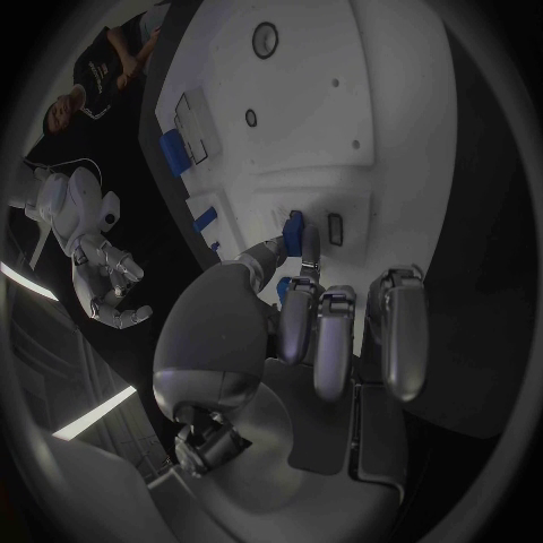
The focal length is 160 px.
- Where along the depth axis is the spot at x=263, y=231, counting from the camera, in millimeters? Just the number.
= 191
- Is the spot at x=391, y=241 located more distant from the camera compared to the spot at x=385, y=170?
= yes
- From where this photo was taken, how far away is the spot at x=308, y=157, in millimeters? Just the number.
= 96
